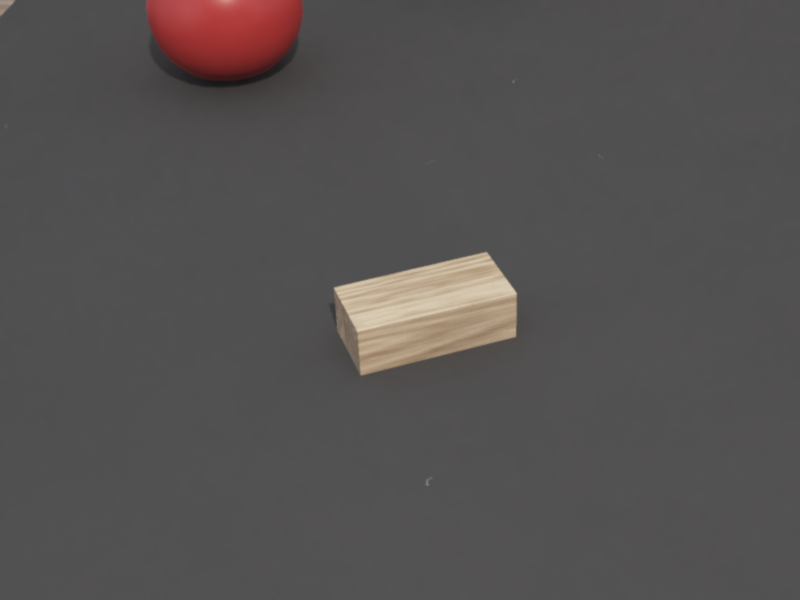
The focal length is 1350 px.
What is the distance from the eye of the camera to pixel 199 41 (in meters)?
0.530

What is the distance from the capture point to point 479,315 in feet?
1.334

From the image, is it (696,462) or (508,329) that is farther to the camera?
(508,329)

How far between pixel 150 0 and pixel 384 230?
152 millimetres

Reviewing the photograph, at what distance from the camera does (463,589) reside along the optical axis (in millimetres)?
335

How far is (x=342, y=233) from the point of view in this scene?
467 mm

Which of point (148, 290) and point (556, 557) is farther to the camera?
point (148, 290)

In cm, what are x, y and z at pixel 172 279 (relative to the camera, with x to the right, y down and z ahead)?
(-7.6, -0.7, 44.9)

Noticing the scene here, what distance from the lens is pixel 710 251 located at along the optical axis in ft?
1.475

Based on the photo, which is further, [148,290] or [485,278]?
[148,290]

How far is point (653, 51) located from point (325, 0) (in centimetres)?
15.6

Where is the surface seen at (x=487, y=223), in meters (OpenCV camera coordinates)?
(0.030, -0.027, 0.469)

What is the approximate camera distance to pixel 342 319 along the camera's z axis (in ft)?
1.349

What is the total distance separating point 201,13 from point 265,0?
0.026m

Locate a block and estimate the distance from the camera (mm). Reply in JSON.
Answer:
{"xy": [425, 312], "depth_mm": 401}

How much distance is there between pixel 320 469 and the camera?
37.2 centimetres

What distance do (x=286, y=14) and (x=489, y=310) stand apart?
190mm

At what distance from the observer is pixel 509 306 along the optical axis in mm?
409
